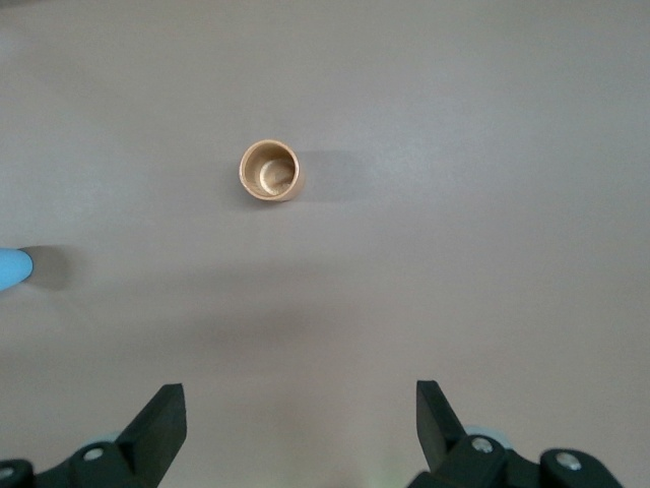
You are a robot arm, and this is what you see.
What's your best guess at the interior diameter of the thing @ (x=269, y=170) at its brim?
7 cm

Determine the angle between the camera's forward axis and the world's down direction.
7°

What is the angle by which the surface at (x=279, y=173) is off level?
15°

